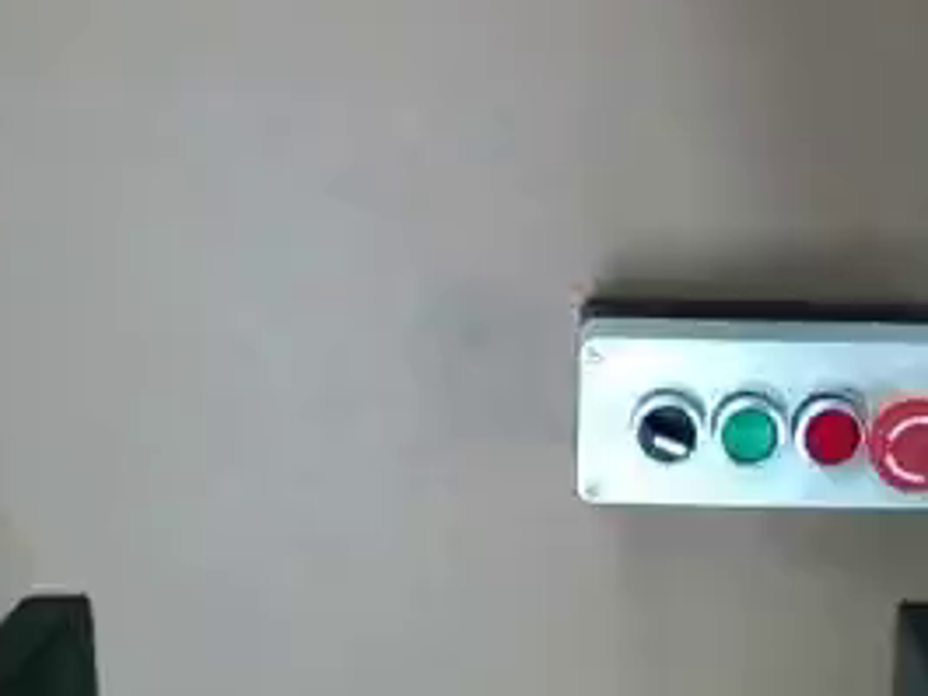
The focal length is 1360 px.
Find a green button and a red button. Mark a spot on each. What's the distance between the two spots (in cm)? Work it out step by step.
Green button: pixel (747, 435), depth ≈ 54.8 cm
Red button: pixel (915, 442), depth ≈ 54.0 cm
Gap across the image ≈ 6.6 cm
Depth gap = 54.8 - 54.0 = 0.8 cm
Total distance = √(gap across the image² + depth gap²) = √(6.6² + 0.8²) = 6.6 cm
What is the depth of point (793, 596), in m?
0.641
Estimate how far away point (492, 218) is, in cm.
61.2
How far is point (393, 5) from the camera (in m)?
0.597
